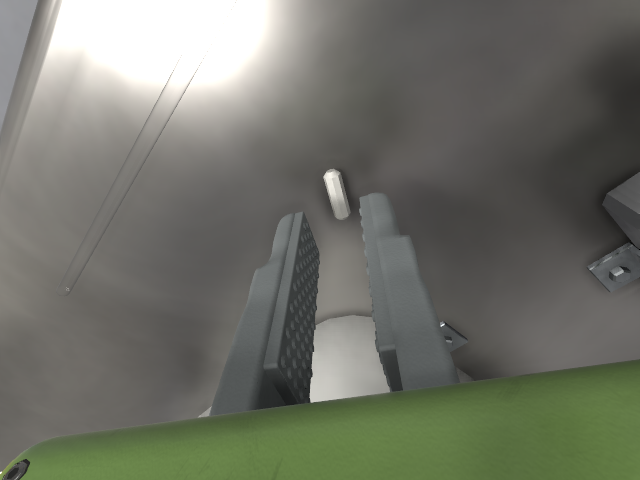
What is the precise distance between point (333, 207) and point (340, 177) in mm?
15

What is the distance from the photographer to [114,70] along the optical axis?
0.133 meters

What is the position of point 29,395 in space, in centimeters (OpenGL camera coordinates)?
(-23.6, -12.6, -27.0)

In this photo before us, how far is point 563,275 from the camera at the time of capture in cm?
18.1

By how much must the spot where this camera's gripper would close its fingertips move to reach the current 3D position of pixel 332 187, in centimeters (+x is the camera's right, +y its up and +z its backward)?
(-0.2, 1.0, -0.4)

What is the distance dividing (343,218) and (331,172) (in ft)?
0.077

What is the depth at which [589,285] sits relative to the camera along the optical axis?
184mm

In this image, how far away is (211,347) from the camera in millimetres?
227

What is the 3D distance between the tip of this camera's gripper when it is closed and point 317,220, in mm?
25

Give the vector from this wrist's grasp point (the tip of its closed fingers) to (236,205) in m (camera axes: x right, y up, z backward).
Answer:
(-0.049, 0.004, -0.020)

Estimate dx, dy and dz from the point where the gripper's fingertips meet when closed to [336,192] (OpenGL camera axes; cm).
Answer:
(0.0, 0.8, -0.5)

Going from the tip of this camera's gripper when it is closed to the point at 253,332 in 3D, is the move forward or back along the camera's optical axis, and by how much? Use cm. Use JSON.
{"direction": "back", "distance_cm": 6.5}

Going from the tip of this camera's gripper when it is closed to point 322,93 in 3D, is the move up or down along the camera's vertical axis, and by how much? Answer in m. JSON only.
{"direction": "up", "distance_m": 0.046}

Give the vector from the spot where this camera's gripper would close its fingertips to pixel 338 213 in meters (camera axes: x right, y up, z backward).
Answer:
(0.001, -0.001, -0.011)

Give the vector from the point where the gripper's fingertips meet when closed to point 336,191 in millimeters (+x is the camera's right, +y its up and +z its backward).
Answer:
(0, 9, -5)

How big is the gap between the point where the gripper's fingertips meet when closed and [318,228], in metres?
0.028

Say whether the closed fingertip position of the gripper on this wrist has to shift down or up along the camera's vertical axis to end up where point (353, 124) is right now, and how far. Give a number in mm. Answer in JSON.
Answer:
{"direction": "up", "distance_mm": 36}

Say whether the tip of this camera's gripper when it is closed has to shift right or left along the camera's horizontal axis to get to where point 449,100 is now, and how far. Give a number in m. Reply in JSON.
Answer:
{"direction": "right", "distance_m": 0.044}

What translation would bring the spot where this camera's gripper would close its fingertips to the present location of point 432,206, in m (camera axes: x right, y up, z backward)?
(0.047, 0.003, -0.015)
